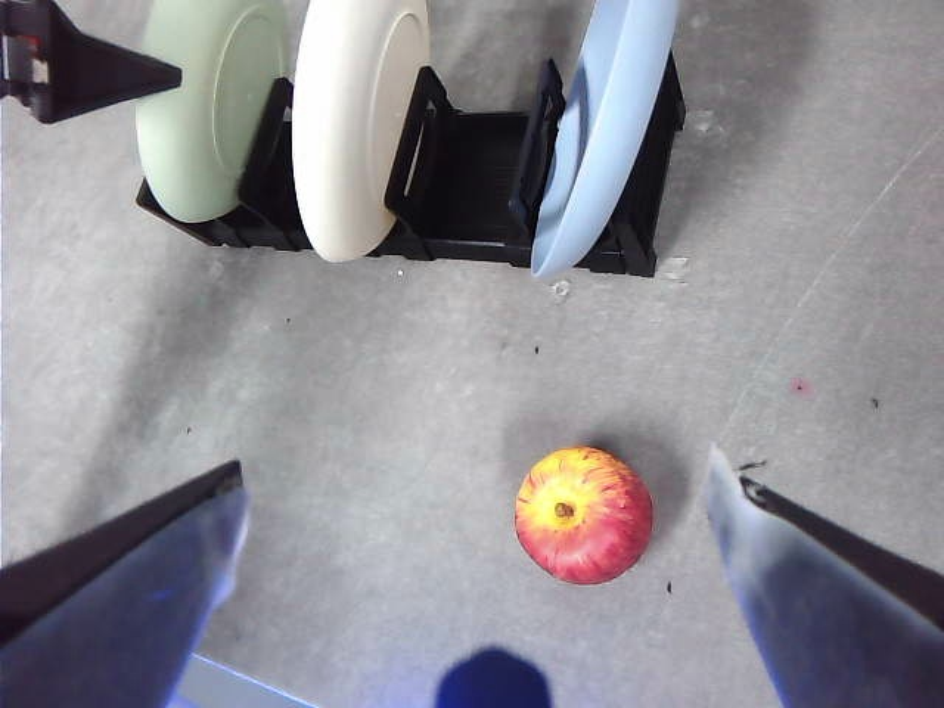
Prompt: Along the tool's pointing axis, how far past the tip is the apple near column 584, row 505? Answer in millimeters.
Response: 173

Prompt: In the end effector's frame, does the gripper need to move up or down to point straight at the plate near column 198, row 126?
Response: up

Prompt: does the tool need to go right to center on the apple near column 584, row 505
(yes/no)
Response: Yes.

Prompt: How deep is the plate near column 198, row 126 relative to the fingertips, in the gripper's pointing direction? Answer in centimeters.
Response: 31.7

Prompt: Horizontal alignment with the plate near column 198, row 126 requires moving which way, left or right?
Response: left

